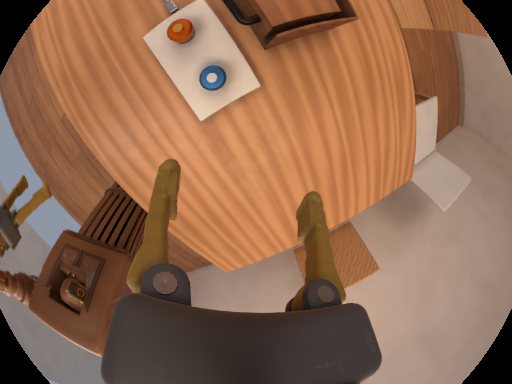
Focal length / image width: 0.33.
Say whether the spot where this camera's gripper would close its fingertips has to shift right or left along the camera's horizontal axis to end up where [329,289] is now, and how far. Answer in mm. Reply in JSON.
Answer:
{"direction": "right", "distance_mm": 43}

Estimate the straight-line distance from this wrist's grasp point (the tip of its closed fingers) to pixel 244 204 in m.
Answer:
0.30

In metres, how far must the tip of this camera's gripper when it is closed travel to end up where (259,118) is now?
0.23

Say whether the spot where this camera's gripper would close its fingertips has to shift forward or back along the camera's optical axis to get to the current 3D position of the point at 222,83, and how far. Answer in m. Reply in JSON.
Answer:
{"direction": "forward", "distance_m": 0.091}

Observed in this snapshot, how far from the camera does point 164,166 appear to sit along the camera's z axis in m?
0.10

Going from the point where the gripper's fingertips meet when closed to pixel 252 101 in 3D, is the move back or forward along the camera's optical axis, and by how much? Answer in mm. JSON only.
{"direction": "forward", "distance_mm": 153}

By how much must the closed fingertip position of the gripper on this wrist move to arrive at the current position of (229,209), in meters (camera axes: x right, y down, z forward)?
(-0.058, 0.047, 0.299)

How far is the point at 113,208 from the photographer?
512mm

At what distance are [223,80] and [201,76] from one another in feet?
0.12

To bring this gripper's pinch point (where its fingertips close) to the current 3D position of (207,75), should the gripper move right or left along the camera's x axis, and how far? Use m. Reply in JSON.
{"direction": "left", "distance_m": 0.064}

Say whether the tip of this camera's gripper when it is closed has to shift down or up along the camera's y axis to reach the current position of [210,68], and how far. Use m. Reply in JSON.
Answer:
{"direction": "up", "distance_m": 0.190}

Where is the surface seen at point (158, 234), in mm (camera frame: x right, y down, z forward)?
(-43, 19, 65)

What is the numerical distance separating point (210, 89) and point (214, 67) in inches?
1.48

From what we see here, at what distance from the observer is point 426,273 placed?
2.258 ft

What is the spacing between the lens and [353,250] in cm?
86.5

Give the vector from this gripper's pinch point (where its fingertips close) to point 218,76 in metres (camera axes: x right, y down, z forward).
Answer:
(-0.048, -0.178, 0.082)

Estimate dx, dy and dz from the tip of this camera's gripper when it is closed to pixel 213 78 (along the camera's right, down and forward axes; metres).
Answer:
(-0.055, -0.171, 0.078)

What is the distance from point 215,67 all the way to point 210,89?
0.04 meters

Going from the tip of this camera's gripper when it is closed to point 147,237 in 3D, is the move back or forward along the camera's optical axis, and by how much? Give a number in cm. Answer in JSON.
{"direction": "back", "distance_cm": 7.4}

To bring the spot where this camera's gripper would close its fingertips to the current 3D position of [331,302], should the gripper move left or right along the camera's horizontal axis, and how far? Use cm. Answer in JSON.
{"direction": "right", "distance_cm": 4.3}
